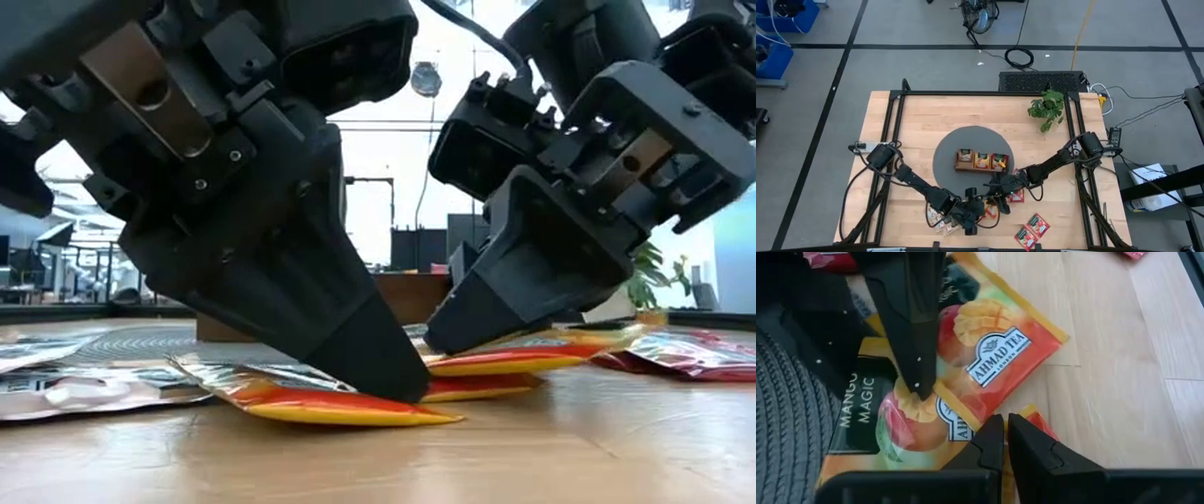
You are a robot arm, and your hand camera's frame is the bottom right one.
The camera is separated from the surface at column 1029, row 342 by 11.0 cm.
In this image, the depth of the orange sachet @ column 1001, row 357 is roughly 10.6 cm.
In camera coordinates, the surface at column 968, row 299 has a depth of 11.2 cm.
